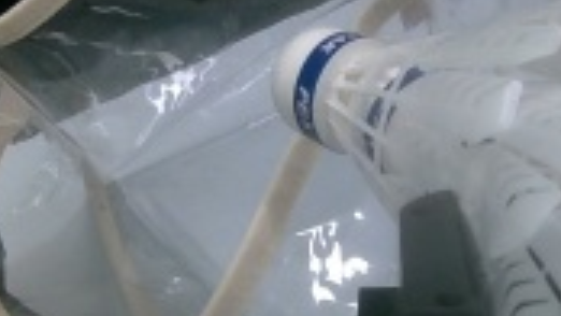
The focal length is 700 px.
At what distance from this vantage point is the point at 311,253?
375mm

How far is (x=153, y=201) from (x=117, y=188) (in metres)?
0.027

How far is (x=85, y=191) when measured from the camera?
0.449m

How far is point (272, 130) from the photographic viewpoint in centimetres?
45.4

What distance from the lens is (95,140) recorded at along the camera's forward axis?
0.464 meters

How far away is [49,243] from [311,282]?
162mm

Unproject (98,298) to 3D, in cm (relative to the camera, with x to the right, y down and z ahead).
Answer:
(-9.6, 7.6, 39.5)

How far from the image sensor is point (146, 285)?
0.385m

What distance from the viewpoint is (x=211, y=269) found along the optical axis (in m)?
0.388

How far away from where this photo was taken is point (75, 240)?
427 millimetres

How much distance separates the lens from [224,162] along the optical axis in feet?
1.460

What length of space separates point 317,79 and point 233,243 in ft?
0.756

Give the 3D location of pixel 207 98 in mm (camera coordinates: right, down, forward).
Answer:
(-45, -38, 474)

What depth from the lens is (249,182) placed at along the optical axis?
1.405ft

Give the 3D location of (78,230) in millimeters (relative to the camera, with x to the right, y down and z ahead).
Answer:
(-114, 43, 432)
